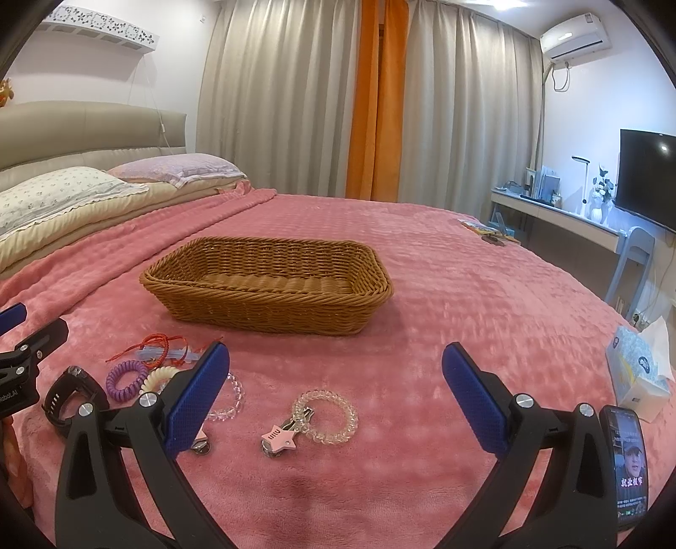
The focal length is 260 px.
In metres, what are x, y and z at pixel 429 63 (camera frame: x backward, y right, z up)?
(-1.540, 0.770, 1.770)

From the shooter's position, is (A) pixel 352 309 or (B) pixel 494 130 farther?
(B) pixel 494 130

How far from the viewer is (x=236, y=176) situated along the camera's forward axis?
1.310 metres

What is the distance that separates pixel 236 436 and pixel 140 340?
172 mm

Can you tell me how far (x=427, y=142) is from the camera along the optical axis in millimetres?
1813

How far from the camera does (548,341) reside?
0.882 feet

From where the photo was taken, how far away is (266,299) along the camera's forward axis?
23.1cm

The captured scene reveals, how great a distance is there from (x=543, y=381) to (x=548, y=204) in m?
2.090

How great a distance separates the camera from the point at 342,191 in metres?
2.006

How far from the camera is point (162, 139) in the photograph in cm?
122.4

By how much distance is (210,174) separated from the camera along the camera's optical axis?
41.67 inches

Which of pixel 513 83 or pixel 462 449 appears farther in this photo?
pixel 513 83

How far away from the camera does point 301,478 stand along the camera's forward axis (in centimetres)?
12.7

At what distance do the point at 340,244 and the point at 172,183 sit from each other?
0.784m

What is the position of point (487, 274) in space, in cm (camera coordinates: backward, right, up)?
(-48.3, 31.6, 0.0)

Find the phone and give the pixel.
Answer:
(630, 465)

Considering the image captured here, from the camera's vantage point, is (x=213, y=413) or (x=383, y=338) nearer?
(x=213, y=413)

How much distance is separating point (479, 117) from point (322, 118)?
1327 mm
